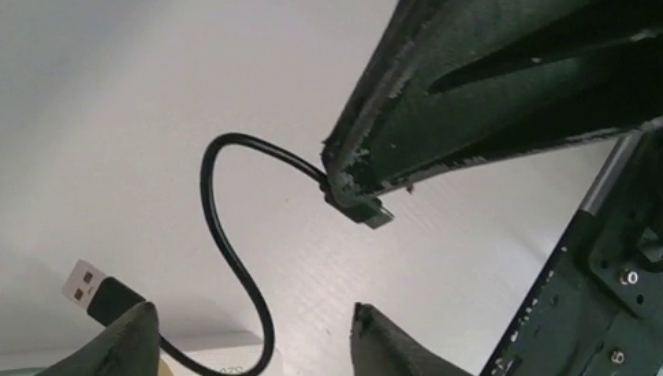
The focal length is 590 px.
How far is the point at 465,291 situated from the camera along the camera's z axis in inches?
14.23

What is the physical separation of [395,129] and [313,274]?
18.6 cm

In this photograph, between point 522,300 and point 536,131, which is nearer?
point 536,131

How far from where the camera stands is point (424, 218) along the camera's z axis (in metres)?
0.352

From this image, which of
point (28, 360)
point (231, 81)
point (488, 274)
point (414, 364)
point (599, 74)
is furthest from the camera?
point (488, 274)

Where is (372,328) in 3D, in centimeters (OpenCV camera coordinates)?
(0.8, 2.9, 12.2)

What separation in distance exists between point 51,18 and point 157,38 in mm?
50

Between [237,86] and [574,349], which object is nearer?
[237,86]

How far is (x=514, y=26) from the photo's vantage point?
137mm

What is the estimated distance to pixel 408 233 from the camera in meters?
0.346

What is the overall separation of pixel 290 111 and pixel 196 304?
11.3 centimetres

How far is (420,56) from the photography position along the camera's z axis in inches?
5.33

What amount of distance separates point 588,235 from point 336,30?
21.1 cm

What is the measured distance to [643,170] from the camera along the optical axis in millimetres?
417

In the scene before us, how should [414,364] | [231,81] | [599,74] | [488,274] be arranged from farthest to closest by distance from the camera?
1. [488,274]
2. [231,81]
3. [599,74]
4. [414,364]

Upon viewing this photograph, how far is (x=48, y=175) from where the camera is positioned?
0.262m

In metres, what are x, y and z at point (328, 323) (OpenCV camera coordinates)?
(-0.002, 0.075, 0.320)

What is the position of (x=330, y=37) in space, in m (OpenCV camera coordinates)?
(-0.002, -0.081, 0.332)

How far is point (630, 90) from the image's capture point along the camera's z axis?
0.147 metres

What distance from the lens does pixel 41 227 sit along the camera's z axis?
0.259m

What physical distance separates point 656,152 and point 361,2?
228 millimetres

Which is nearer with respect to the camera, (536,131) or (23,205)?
(536,131)

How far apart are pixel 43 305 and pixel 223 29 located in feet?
0.538
